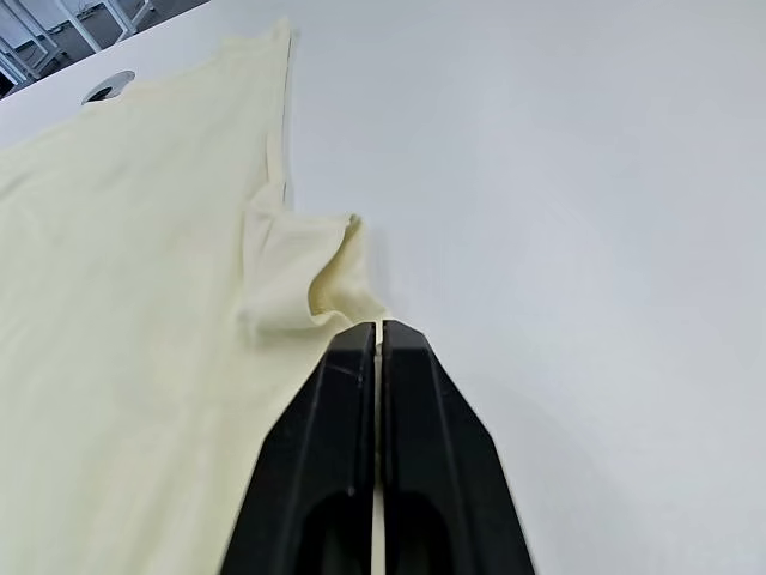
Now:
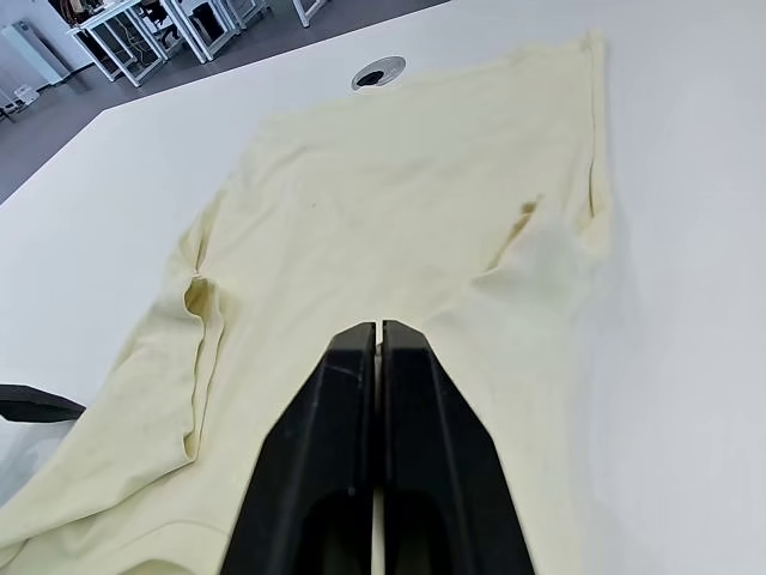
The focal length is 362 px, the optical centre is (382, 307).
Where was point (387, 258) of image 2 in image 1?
[82, 265]
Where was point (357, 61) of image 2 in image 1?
[89, 82]
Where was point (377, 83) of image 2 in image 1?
[105, 98]
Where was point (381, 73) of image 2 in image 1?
[109, 89]
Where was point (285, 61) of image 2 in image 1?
[23, 97]
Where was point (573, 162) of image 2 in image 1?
[254, 136]
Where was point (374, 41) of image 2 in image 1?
[108, 61]
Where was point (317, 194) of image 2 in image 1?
[26, 220]
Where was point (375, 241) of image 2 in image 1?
[73, 251]
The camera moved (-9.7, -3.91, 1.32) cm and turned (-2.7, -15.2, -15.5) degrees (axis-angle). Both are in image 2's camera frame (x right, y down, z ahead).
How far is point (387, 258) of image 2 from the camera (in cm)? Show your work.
Same point in image 1: (82, 265)
Lens distortion: small
Corrected for the turn = (82, 265) rotated by (2.7, 15.2, 15.5) degrees = (234, 199)
Shift in x = 234 − 387 = -153 px
Pixels from centre = 234 − 382 = -148 px
Depth = (focal length × move right − pixels from centre × move ahead) ÷ shift = (362 × (-9.7) − (-148) × 1.32) ÷ (-153) = (-3511.4 − (-195.36)) ÷ (-153) = -3316.04 ÷ (-153) = 21.7 cm
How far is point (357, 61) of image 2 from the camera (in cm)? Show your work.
Same point in image 1: (89, 82)
Lens distortion: small
Corrected for the turn = (89, 82) rotated by (2.7, 15.2, 15.5) degrees = (276, 39)
Shift in x = 276 − 357 = -81 px
Pixels from centre = 276 − 382 = -106 px
Depth = (focal length × move right − pixels from centre × move ahead) ÷ shift = (362 × (-9.7) − (-106) × 1.32) ÷ (-81) = (-3511.4 − (-139.92)) ÷ (-81) = -3371.48 ÷ (-81) = 41.6 cm
